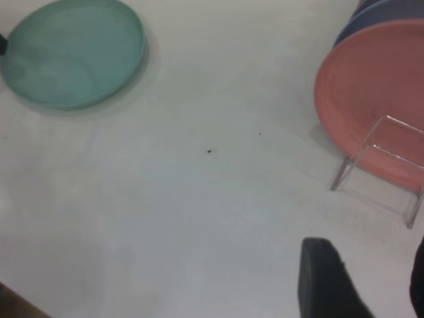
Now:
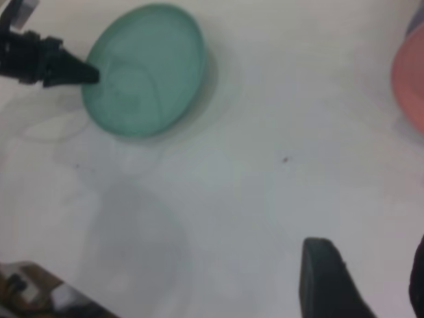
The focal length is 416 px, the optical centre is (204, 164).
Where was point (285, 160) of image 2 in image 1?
[208, 151]
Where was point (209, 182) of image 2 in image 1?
[131, 165]
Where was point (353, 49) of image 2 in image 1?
[283, 57]
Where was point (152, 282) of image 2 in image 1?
[57, 261]
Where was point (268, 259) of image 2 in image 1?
[181, 245]
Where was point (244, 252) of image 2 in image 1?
[158, 237]
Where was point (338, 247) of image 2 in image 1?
[248, 238]
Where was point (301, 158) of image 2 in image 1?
[223, 152]
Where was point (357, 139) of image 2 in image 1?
[277, 140]
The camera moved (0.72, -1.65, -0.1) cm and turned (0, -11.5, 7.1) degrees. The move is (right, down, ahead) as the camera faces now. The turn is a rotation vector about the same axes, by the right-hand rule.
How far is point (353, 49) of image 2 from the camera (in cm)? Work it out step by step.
Same point in image 1: (283, 57)
Lens distortion: small
With the camera's turn undone = (283, 57) rotated by (0, 11.5, -7.1) degrees = (359, 36)
Parallax in y = 36 - 49 = -13 px
Pixels from centre = 36 - 164 = -128 px
Depth = (focal length × move down - pixels from centre × move ahead) / parallax = (416 × (-1.65) - (-128) × (-0.1)) / (-13) = (-686.4 - 12.8) / (-13) = -699.2 / (-13) = 53.8 cm
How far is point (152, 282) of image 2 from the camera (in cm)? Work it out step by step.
Same point in image 1: (57, 261)
Lens distortion: small
With the camera's turn undone = (57, 261) rotated by (0, 11.5, -7.1) degrees = (158, 268)
Parallax in y = 268 - 282 = -14 px
Pixels from centre = 268 - 164 = 104 px
Depth = (focal length × move down - pixels from centre × move ahead) / parallax = (416 × (-1.65) - 104 × (-0.1)) / (-14) = (-686.4 - (-10.4)) / (-14) = -676 / (-14) = 48.3 cm
